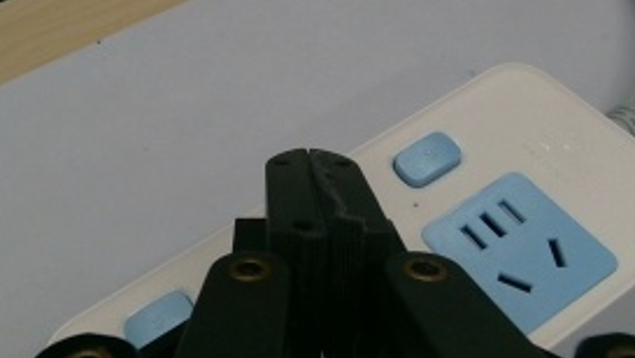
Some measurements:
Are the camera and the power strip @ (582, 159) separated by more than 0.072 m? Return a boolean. true
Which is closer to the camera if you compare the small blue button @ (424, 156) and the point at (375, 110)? the small blue button @ (424, 156)
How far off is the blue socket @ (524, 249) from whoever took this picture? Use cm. roughly 13.0 cm
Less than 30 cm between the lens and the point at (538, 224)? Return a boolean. true
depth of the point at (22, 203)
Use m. roughly 0.182 m
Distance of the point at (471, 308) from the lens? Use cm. roughly 6.7 cm
